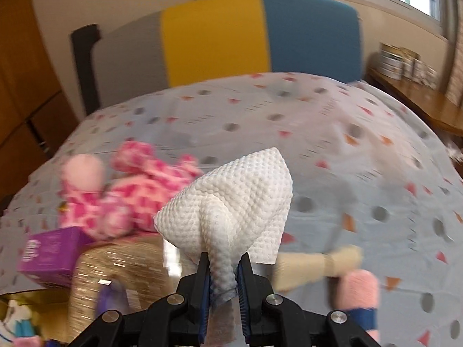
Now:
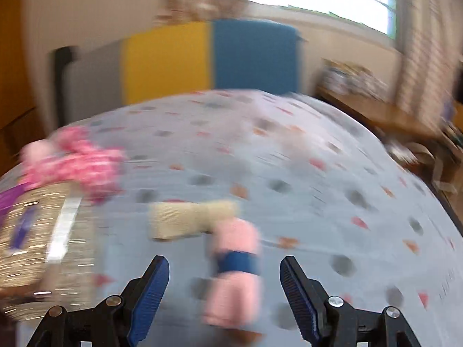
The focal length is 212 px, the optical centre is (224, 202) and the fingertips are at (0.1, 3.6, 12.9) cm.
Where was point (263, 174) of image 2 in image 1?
[366, 199]
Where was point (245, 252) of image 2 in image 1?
[372, 308]
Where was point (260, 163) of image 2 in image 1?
[360, 185]
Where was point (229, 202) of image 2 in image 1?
[353, 250]
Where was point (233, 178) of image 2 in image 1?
[338, 204]
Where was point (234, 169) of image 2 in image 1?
[339, 194]
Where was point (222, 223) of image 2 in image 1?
[349, 276]
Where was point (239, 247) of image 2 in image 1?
[368, 304]
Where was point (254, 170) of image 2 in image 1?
[357, 194]
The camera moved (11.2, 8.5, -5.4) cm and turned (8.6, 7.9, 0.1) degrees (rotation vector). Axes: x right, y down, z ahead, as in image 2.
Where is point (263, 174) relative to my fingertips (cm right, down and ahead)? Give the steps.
Match in image 1: (366, 199)
Lens distortion: too large to triangulate
Depth by eye ≈ 35.4 cm
Right of the camera ≈ 6.8 cm
Down from the camera ≈ -4.8 cm
From the fingertips = (right, down, depth) - fingertips = (6.8, -4.8, 35.4) - (0.1, 3.6, 12.9) = (6.7, -8.4, 22.5) cm
Between the fingers? no
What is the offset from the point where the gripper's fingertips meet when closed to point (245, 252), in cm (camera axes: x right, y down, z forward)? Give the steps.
Match in image 1: (372, 308)
Lens distortion: too large to triangulate
Depth by eye ≈ 21.5 cm
Right of the camera ≈ 2.3 cm
Down from the camera ≈ 5.2 cm
From the fingertips = (right, down, depth) - fingertips = (2.3, 5.2, 21.5) - (0.1, 3.6, 12.9) = (2.2, 1.6, 8.6) cm
Between the fingers? no
